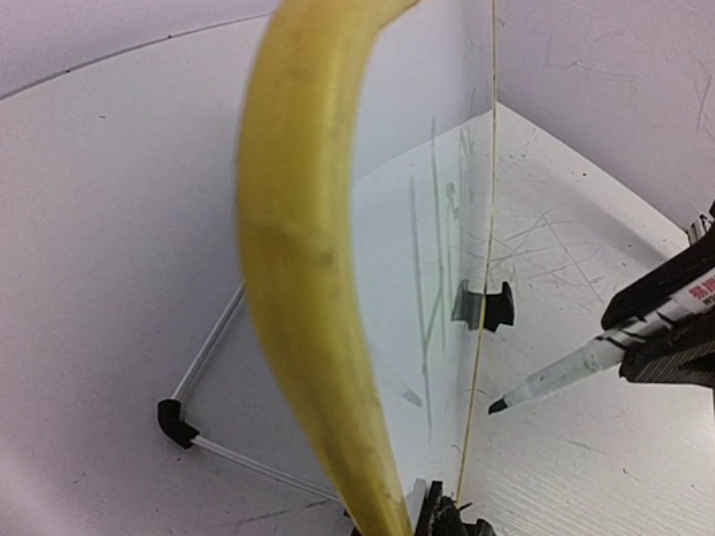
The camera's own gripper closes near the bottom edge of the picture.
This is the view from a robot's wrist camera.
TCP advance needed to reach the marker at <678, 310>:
3.4 cm
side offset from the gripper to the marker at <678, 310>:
right by 7.2 cm
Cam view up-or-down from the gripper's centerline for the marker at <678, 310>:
up
